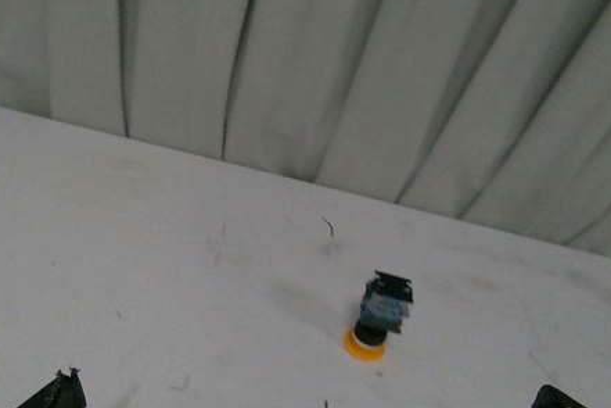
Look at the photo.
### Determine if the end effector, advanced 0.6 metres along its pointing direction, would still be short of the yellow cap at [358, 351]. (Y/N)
N.

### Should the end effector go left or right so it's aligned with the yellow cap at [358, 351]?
right

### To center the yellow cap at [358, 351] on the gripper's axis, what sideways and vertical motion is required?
0.086 metres to the right, then 0.240 metres down.

